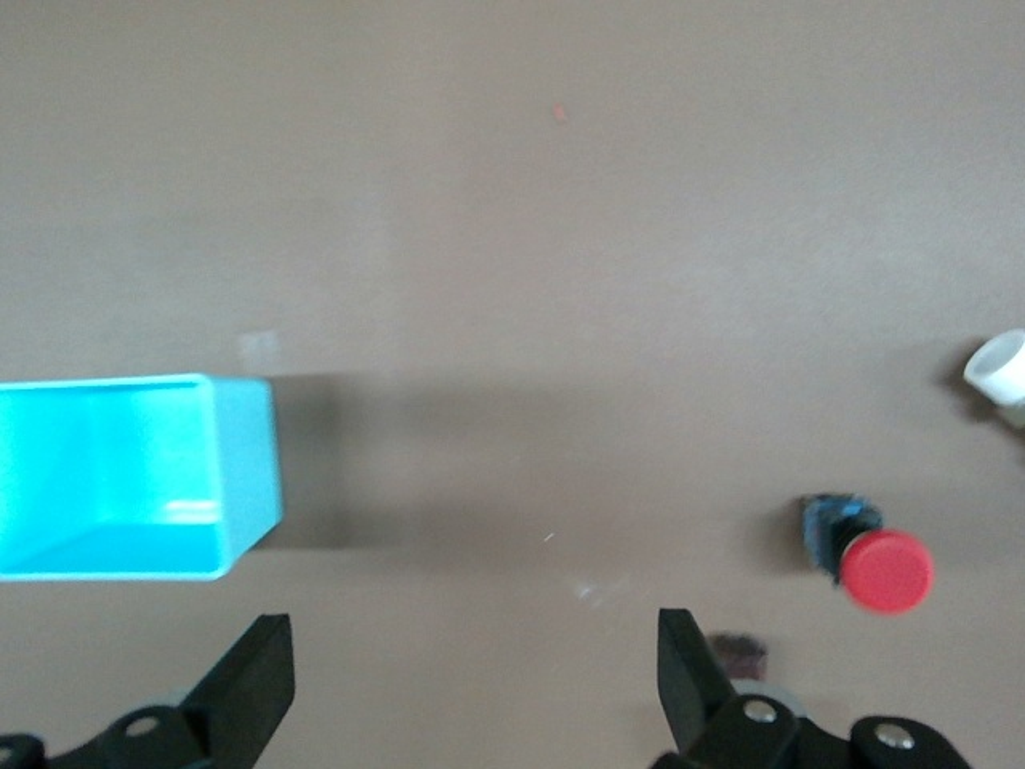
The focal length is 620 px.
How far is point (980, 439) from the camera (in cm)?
34.1
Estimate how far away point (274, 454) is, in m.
0.39
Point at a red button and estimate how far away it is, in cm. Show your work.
Position in the image: (888, 572)
Edge pixels: (886, 529), (886, 612)
Size in the image = 612 - 529 = 83 px
Actual size ~ 3.9 cm
Depth = focal length * actual size / size in the image = 620 * 3.9 / 83 = 29.1 cm
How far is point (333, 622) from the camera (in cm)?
40.4
